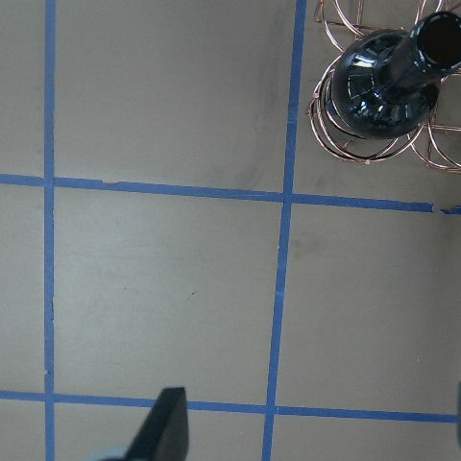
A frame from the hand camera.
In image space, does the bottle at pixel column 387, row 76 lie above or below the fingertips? In the picture, the bottle at pixel column 387, row 76 is above the fingertips.
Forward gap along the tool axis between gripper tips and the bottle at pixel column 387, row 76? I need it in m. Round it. About 0.11 meters.
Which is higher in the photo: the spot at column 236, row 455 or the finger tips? The finger tips are higher in the photo.
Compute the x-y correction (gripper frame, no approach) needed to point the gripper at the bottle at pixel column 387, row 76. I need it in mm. It's 46 millimeters to the right and 138 millimeters up in the gripper's frame.
